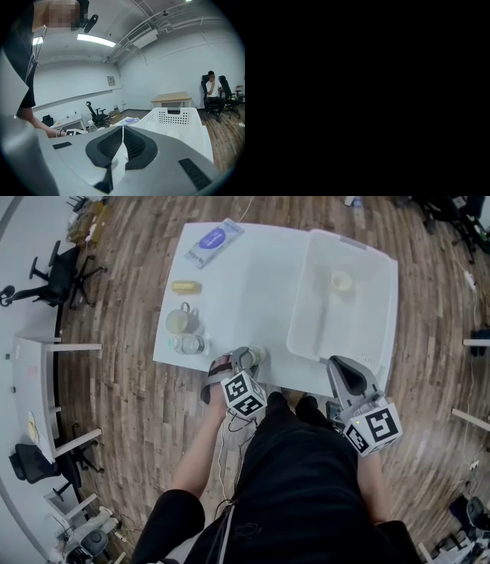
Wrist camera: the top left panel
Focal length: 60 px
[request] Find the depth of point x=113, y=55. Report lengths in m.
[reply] It's about 2.485 metres away.
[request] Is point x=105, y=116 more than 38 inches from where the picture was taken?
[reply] Yep
